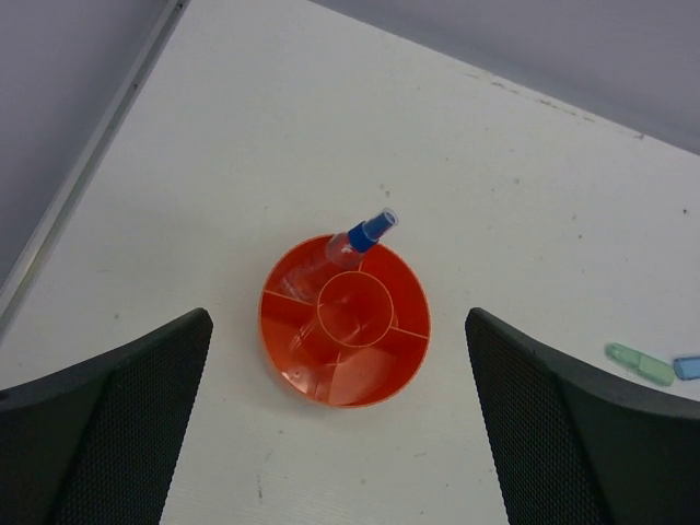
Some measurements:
finger-to-bottle gap: 22 cm
